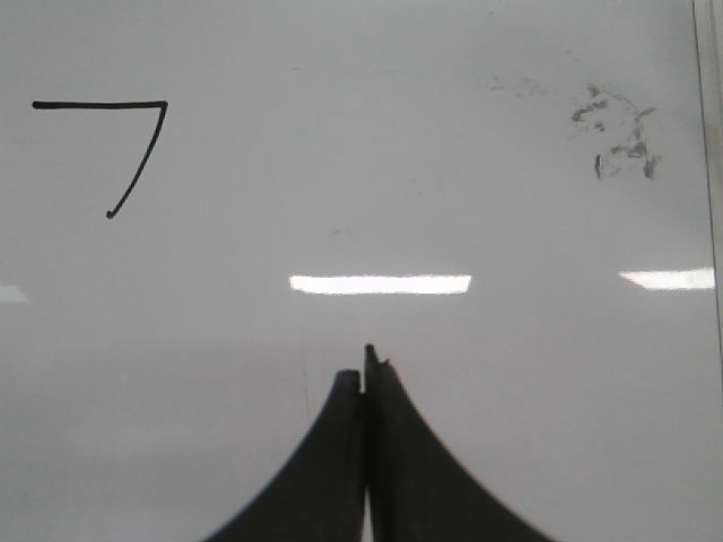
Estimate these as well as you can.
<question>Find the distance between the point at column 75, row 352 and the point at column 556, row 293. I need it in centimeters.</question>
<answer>I get 27.7cm.</answer>
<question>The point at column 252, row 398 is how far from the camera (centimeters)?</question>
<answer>About 31.6cm.</answer>
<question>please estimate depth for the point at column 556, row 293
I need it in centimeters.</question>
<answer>Maybe 32.7cm.</answer>
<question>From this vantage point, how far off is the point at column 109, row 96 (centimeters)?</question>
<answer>32.9cm.</answer>
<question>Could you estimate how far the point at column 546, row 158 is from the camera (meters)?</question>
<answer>Somewhere near 0.334m.</answer>
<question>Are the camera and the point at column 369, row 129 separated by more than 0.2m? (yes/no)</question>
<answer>yes</answer>
